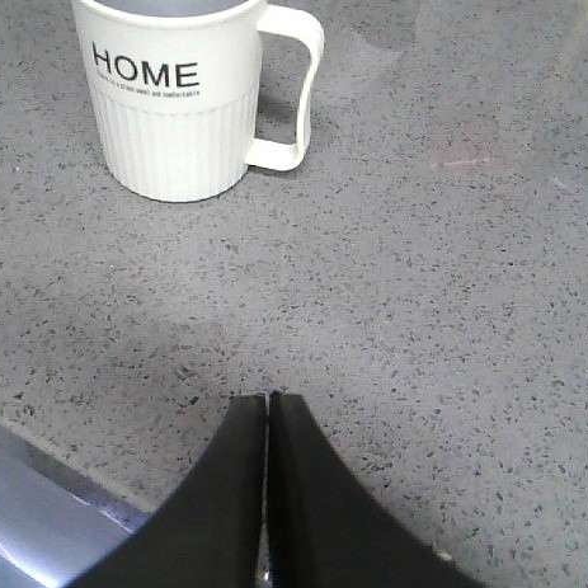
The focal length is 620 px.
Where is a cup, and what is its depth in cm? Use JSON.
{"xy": [172, 64], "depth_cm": 25.0}
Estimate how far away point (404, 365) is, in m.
0.260
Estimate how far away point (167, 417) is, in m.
0.240
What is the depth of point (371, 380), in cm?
25.4
